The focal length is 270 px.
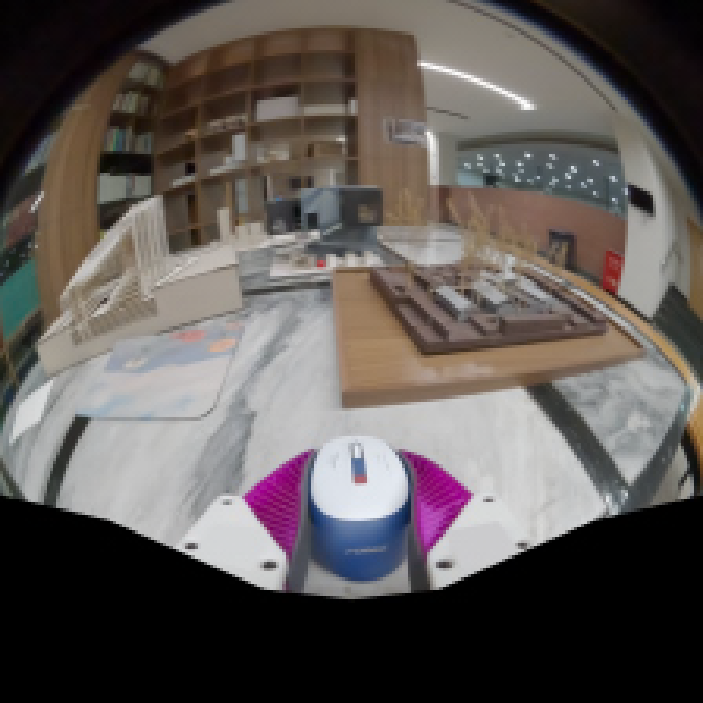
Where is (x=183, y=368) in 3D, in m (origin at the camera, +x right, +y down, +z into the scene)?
(-0.224, 0.024, 0.316)

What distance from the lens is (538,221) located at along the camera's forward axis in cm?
384.3

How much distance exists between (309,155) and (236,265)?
2.848 metres

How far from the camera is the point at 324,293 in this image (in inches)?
20.86

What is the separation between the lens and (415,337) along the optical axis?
334mm

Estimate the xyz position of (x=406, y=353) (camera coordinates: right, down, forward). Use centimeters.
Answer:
(6.5, 0.3, 32.3)

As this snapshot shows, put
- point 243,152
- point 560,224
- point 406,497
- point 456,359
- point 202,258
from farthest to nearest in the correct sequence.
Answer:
point 560,224 > point 243,152 > point 202,258 > point 456,359 > point 406,497

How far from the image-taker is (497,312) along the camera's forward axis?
347 millimetres

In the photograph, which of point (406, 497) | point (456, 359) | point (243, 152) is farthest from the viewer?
point (243, 152)

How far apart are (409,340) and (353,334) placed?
7.5 cm

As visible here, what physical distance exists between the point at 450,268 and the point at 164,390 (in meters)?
0.540

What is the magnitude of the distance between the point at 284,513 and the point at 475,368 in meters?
0.261

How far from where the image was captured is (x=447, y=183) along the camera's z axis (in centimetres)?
590.3

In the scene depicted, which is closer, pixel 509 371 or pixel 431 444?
pixel 431 444

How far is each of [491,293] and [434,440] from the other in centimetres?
26.6

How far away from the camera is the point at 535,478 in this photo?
0.168 metres

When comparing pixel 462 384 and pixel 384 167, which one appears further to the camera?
pixel 384 167

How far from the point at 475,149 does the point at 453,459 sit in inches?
319.55

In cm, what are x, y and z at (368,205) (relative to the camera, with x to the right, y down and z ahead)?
(3.8, -33.2, 56.5)

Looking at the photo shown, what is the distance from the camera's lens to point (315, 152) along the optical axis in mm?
2388

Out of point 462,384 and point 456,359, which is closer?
point 462,384

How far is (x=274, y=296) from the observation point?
530 mm

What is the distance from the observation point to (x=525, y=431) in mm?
214
